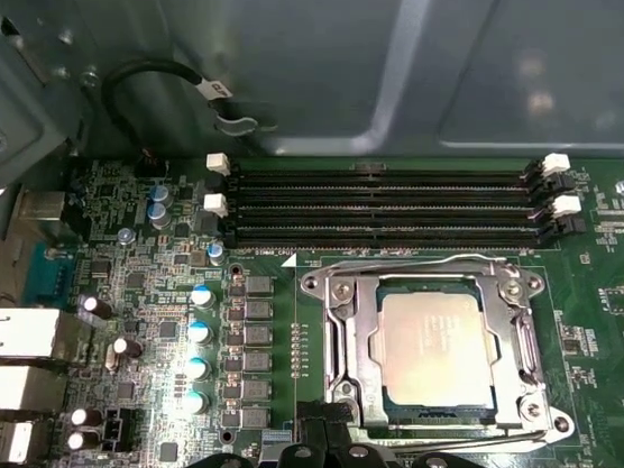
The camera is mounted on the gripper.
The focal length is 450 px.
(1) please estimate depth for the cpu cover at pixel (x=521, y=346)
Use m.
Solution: 0.174
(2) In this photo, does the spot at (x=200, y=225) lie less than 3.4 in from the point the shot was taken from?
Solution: No
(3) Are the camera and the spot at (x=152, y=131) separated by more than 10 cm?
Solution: Yes
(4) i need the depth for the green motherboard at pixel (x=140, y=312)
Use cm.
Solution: 18.1
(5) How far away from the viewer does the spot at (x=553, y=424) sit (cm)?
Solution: 16.6
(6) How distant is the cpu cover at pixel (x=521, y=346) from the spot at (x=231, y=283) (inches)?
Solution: 4.7
